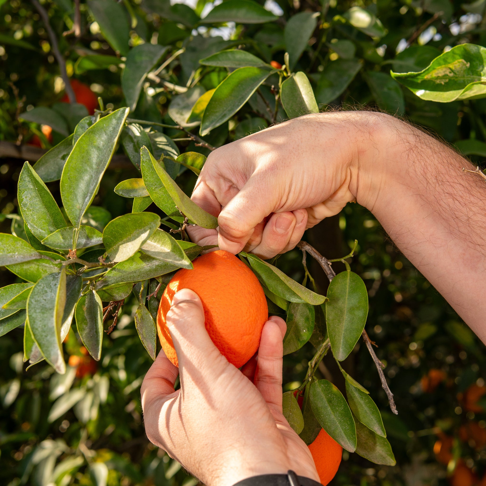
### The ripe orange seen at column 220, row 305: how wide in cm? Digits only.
7.7

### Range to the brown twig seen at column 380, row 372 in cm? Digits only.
43.7

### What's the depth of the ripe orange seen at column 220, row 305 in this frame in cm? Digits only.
41.3

